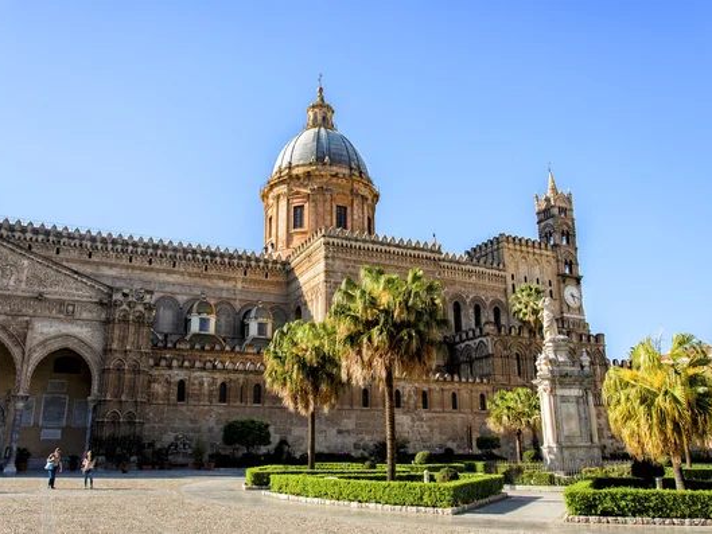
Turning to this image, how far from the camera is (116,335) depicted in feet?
123

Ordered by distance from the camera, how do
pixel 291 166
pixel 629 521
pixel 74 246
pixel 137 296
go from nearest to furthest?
1. pixel 629 521
2. pixel 137 296
3. pixel 74 246
4. pixel 291 166

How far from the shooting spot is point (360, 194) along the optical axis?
61046 mm

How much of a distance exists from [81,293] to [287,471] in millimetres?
18015

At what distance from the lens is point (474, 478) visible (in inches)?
811

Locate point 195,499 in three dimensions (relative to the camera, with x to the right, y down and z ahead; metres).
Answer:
(-4.89, 7.11, 20.59)

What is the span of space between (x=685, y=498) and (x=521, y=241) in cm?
4536

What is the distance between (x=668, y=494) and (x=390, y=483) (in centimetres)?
690

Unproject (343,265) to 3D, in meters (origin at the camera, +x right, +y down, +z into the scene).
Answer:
(-0.88, -0.10, 49.15)

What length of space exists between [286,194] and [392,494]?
145ft

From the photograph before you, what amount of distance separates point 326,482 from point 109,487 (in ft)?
31.4

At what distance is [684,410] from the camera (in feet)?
58.4

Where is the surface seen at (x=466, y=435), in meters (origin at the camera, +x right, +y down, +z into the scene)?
(7.58, 11.57, 46.67)

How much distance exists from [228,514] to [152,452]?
22525mm

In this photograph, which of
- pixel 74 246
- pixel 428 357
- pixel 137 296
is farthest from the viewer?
pixel 74 246

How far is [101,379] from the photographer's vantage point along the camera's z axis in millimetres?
36770

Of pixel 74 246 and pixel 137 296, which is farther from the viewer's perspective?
pixel 74 246

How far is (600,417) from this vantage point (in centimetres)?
5135

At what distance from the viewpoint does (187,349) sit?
43603mm

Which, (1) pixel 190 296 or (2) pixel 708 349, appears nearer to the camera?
(2) pixel 708 349

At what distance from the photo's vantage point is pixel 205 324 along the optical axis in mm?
47857

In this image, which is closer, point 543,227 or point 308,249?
point 308,249

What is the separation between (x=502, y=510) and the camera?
18194 mm
